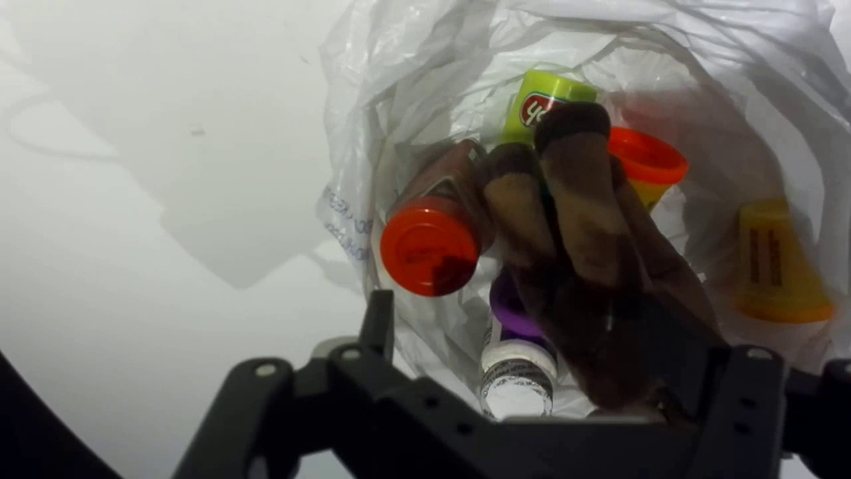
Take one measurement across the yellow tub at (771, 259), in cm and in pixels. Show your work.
Real size: about 6.6 cm
Edges: (773, 198), (786, 324)
Size in pixels = sqrt((786 - 773)^2 + (324 - 198)^2) = 127 px
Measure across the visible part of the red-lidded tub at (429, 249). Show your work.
Real size: about 6.3 cm
Edges: (400, 284), (476, 180)
Size in pixels = sqrt((476 - 400)^2 + (284 - 180)^2) = 129 px
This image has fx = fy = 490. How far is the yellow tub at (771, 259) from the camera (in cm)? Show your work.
Distance from the camera = focal length * real size / size in pixels = 490 * 6.6 / 127 = 25.5 cm
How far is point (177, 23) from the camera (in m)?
0.305
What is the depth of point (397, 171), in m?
0.275
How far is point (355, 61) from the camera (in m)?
0.215
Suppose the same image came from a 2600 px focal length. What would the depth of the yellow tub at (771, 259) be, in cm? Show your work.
Distance from the camera = focal length * real size / size in pixels = 2600 * 6.6 / 127 = 135.1 cm
